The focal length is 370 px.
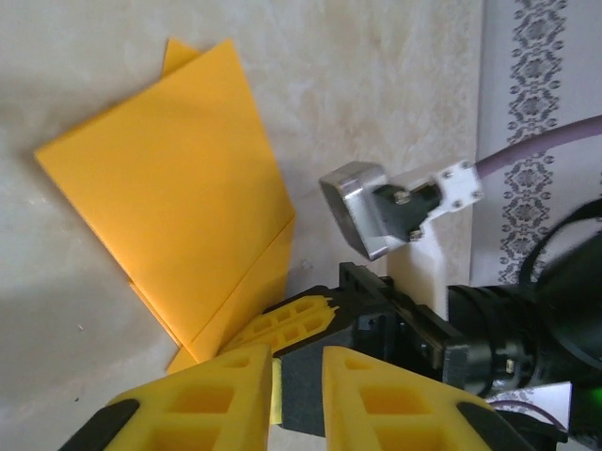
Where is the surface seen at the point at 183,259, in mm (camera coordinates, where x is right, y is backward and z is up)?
(-48, -160, -14)

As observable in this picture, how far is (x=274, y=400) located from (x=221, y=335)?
0.138ft

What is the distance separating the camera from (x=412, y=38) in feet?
1.173

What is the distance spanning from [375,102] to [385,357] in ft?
0.693

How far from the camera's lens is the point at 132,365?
148mm

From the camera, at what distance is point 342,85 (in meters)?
0.260

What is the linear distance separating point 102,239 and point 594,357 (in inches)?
8.19

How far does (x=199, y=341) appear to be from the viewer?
0.564 feet

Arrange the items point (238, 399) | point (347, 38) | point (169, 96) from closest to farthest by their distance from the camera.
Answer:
point (238, 399) < point (169, 96) < point (347, 38)

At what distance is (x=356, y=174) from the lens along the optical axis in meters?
0.163

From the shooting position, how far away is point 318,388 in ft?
0.535

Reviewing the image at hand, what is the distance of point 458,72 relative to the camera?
0.499 meters

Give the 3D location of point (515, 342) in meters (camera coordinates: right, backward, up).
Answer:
(0.109, -0.180, -0.056)

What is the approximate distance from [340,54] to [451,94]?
28.2 centimetres

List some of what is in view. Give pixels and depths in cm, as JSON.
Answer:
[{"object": "sheet", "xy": [179, 197], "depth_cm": 15.5}]

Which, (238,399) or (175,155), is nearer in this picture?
(238,399)

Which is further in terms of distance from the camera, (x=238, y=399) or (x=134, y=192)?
(x=134, y=192)

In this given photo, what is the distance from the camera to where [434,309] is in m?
0.168
